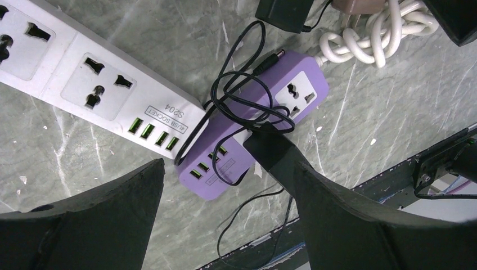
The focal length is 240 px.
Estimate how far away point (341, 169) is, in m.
0.339
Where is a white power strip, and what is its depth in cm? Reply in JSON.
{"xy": [63, 66], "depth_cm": 14.4}
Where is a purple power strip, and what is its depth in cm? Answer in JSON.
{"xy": [297, 67], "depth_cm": 20.3}
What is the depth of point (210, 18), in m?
0.191
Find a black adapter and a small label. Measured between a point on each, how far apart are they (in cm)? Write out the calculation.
Black adapter: at (283, 13), depth ≈ 18.4 cm
Small label: at (153, 112), depth ≈ 17.6 cm
Difference across the image ≈ 12.3 cm
Depth difference = 18.4 − 17.6 = 0.8 cm
Distance = √(difference across the image² + depth difference²) = √(12.3² + 0.8²) = 12.3 cm
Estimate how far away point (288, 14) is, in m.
0.186
